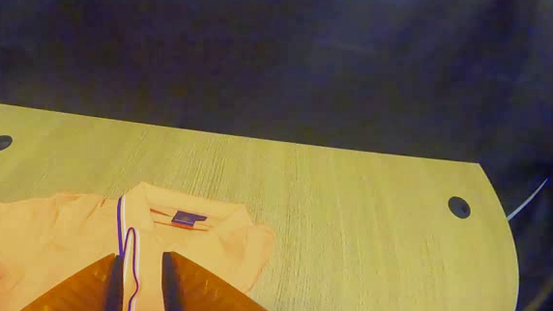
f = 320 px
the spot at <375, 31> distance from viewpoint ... 458mm
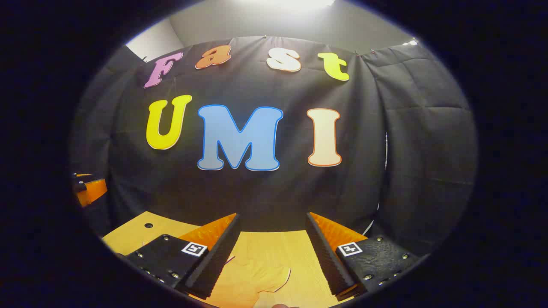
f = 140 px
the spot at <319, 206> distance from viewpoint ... 637mm
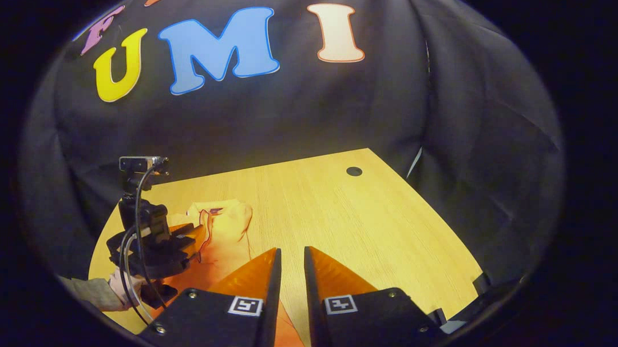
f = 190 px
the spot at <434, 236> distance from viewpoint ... 344mm
